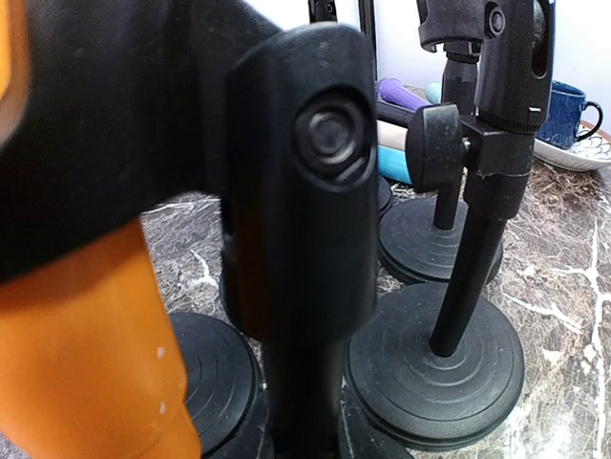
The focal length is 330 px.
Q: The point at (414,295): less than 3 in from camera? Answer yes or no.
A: no
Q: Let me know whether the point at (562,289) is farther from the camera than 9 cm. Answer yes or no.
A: yes
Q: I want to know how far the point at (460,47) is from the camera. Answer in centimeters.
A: 15.0 cm
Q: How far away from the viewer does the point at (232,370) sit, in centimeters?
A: 17.4 cm
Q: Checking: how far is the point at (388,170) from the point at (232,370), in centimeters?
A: 25.5 cm
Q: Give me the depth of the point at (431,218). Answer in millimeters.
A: 256 mm
